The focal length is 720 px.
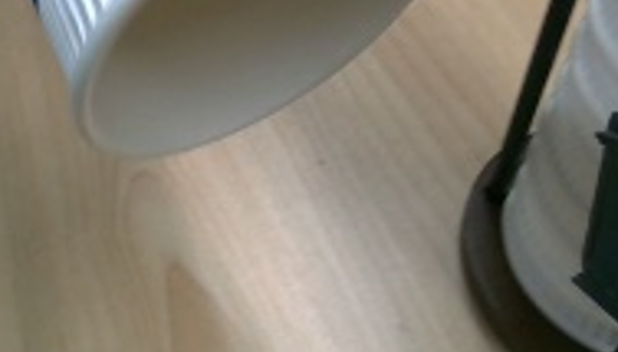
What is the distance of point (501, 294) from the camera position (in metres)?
0.232

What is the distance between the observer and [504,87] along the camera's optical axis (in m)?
0.300

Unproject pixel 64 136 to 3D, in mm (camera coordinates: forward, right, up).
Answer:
(277, -98, 15)

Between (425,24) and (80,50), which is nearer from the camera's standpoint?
(80,50)

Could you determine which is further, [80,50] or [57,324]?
[57,324]

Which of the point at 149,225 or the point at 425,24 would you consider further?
the point at 425,24

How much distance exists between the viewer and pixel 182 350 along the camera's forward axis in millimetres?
226

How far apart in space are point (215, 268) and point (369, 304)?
0.170 ft

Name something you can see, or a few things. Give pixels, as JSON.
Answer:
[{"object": "black wire holder", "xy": [573, 347]}]

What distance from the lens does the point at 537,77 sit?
0.677 ft

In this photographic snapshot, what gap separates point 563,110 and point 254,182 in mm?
116

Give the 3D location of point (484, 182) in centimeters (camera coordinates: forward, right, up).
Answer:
(25.7, 5.9, -0.2)

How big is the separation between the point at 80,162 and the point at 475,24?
18.1 centimetres

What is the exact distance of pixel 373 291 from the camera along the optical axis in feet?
0.794

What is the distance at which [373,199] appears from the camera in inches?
10.40

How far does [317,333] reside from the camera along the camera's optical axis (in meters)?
0.232

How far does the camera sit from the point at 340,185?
0.876ft

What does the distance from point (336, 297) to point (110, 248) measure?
0.259ft
